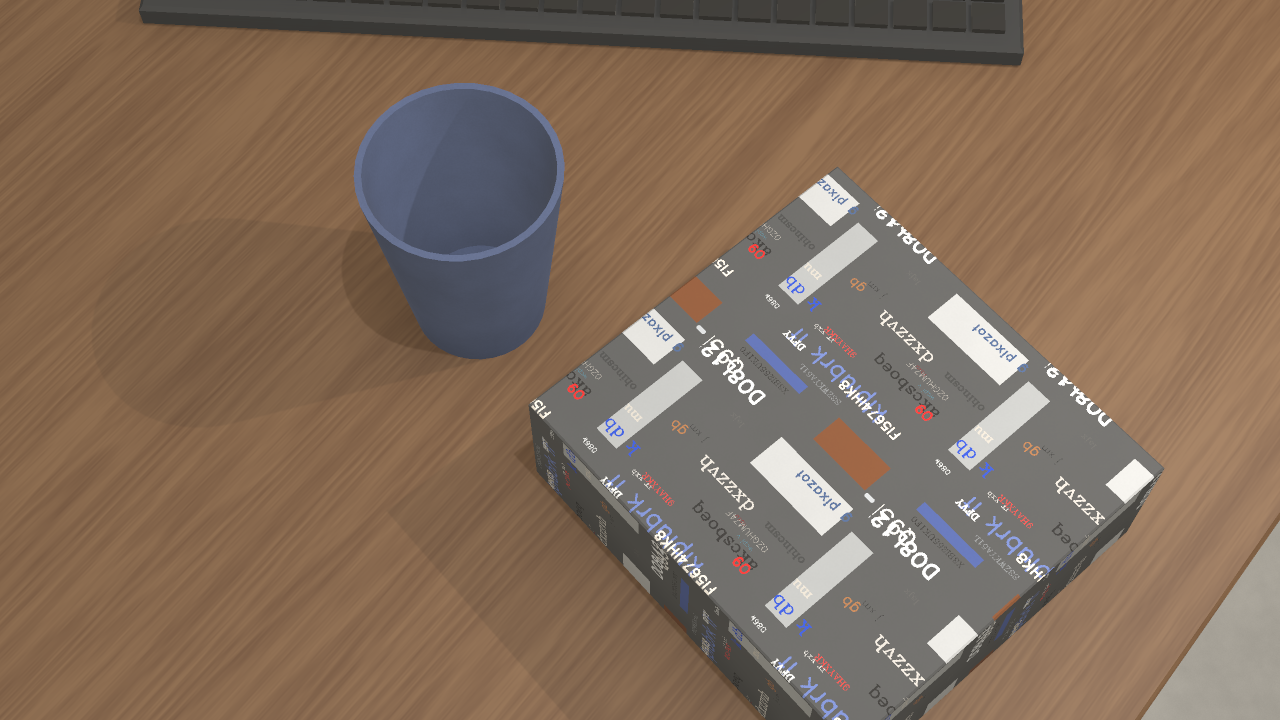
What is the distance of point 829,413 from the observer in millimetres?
788

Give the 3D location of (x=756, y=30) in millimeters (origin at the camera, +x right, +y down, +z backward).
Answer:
(57, -161, -943)

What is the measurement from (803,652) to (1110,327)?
244mm

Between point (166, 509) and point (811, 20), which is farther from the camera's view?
point (811, 20)

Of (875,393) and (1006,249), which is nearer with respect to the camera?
(875,393)

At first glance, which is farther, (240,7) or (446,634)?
(240,7)

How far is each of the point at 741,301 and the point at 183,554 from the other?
0.868ft

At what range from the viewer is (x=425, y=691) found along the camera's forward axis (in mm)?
808

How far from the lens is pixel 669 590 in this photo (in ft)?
2.611

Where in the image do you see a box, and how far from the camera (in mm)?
[838, 465], 778 mm

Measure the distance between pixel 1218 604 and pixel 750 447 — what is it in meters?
0.218

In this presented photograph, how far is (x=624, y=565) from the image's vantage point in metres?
0.831

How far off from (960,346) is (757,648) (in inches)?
6.18

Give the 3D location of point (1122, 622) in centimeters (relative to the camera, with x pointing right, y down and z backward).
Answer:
(20.5, 11.1, -82.1)

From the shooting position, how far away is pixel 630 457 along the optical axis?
2.557 ft

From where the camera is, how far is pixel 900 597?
2.468 ft

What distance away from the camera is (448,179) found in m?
0.857

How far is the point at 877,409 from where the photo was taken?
31.05 inches
